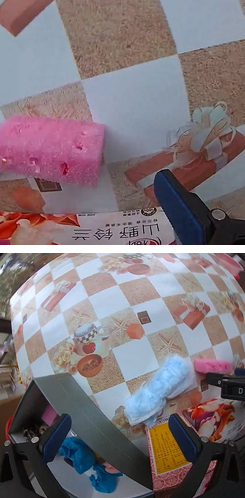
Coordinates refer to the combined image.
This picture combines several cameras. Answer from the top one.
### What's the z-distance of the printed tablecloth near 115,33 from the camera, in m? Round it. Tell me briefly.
From where the picture was taken, the printed tablecloth near 115,33 is about 0.12 m away.

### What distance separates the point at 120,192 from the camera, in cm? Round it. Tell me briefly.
Relative to the camera, the point at 120,192 sits at a depth of 16 cm.

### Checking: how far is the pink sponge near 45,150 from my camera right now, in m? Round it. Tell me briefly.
The pink sponge near 45,150 lies at roughly 0.10 m from the camera.

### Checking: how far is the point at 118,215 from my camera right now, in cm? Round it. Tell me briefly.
The point at 118,215 appears at a camera distance of 15 cm.

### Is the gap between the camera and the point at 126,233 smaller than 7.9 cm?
No

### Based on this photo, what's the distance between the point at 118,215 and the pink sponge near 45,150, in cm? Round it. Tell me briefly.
Between the point at 118,215 and the pink sponge near 45,150, the distance is 9 cm.

